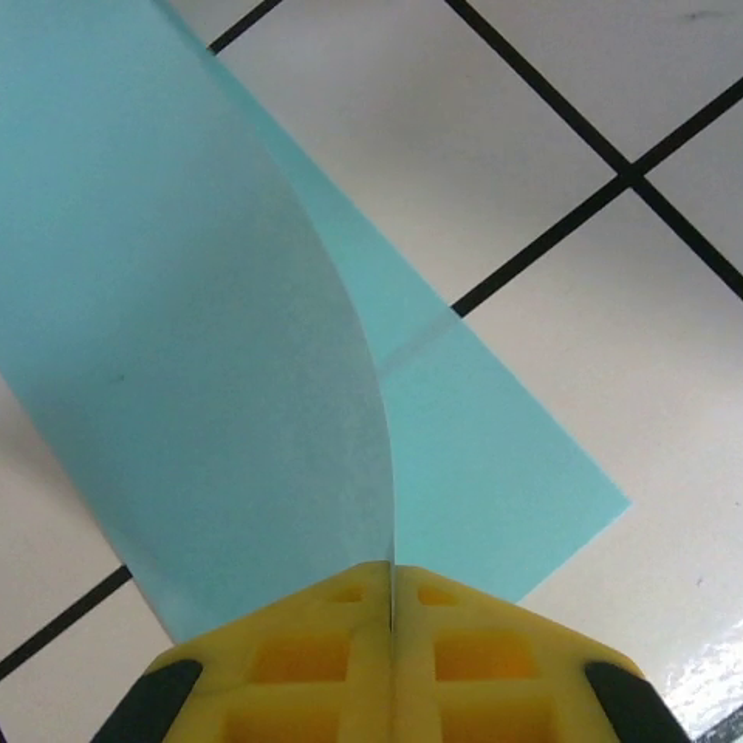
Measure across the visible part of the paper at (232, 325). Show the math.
True size ≈ 9.7 cm
Opposite edges: (71, 475), (357, 210)
Apparent size = √((357 - 71)² + (475 - 210)²) = 390 px
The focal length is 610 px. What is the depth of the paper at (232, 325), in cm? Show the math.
Distance from the camera = focal length · true size / apparent size = 610 · 9.7 / 390 = 15.2 cm
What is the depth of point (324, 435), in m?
0.143
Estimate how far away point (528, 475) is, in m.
0.134
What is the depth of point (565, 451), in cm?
13.3
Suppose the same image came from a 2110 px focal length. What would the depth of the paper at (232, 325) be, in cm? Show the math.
Distance from the camera = focal length · true size / apparent size = 2110 · 9.7 / 390 = 52.5 cm
